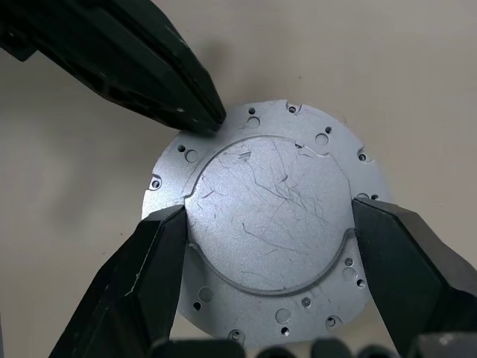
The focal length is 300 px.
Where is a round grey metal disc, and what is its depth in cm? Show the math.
Position in the image: (267, 186)
Edge pixels: (230, 111), (316, 336)
Size in the image = √((316 − 230)² + (336 − 111)²) = 241 px
Actual size ≈ 8.2 cm
Depth = focal length × actual size ÷ size in the image = 300 × 8.2 ÷ 241 = 10.2 cm
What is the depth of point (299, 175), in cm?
10.1
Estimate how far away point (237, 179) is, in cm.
10.2
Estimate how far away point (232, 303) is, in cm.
9.5
